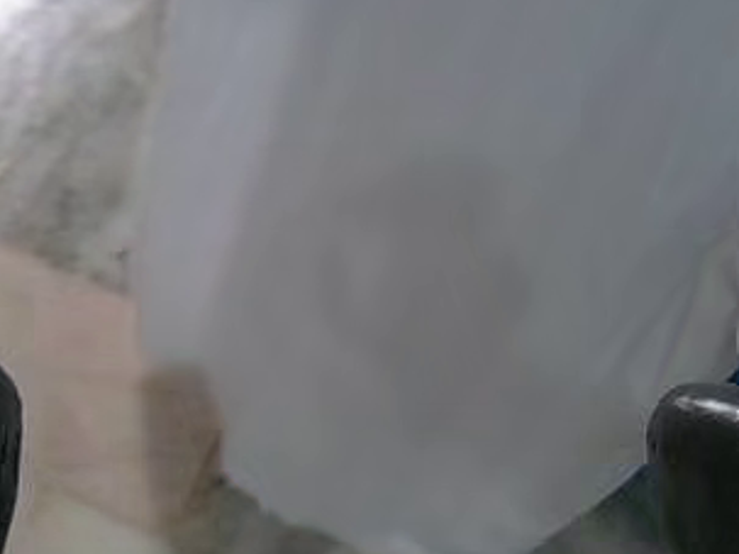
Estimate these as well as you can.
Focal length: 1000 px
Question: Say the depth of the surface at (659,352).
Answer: Somewhere near 60.8 centimetres.

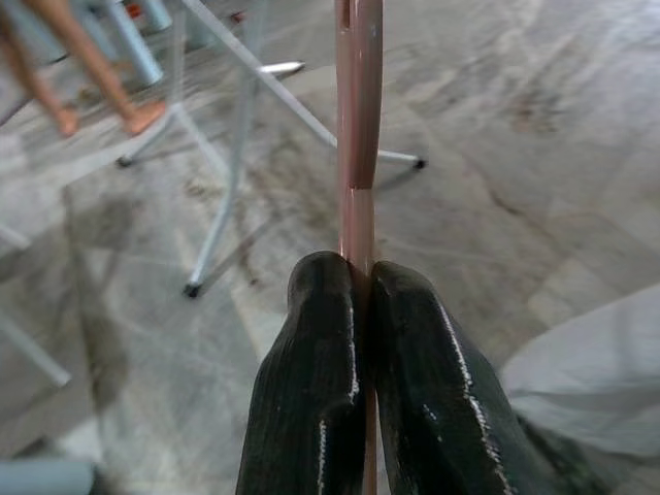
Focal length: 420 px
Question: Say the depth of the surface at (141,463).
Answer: Somewhere near 73.3 centimetres.

